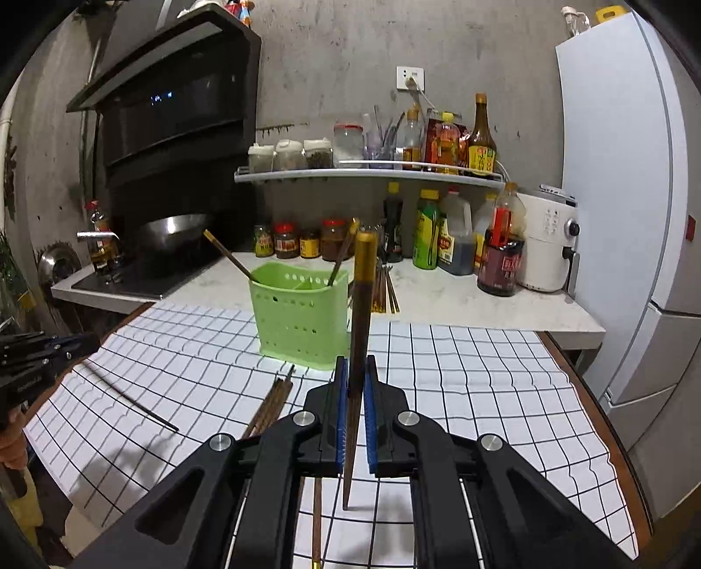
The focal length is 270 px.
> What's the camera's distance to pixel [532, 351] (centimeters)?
43 centimeters.
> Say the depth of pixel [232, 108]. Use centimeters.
67 centimeters.
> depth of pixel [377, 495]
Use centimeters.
22 centimeters.
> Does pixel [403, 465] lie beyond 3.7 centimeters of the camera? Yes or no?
Yes.
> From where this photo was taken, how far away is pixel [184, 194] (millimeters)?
842 millimeters.
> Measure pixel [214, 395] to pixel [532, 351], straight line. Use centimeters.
55 centimeters.
